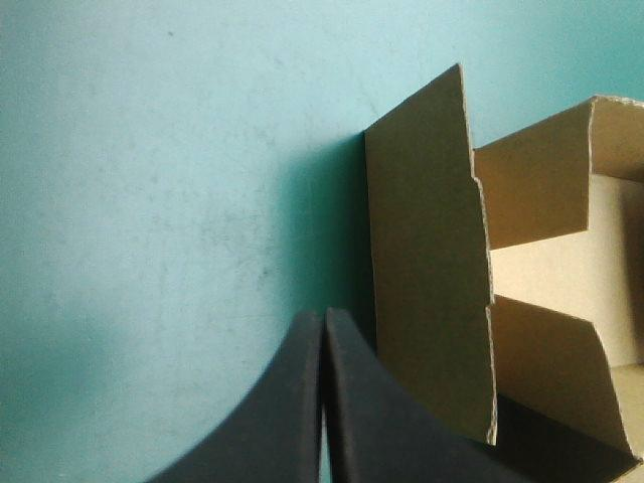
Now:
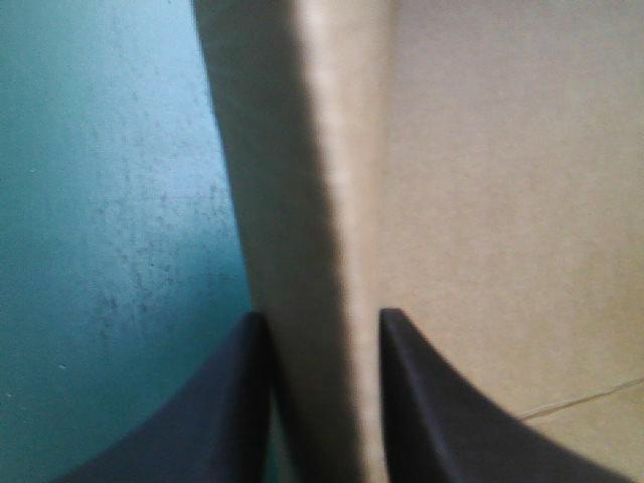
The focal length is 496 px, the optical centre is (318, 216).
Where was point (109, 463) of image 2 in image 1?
on the gripper
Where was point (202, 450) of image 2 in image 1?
on the gripper
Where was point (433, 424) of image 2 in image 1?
on the gripper
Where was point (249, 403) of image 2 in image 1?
on the gripper
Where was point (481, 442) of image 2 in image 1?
on the gripper
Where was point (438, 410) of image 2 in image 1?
on the gripper
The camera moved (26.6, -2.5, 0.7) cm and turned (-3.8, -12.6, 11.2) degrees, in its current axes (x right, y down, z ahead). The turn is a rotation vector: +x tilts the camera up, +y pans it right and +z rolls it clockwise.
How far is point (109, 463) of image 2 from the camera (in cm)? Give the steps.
Same point in image 1: it moves with the camera, so can't triangulate
Depth by eye ≈ 6.3 cm
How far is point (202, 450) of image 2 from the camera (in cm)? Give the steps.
Same point in image 1: it moves with the camera, so can't triangulate
Depth by eye ≈ 6.6 cm
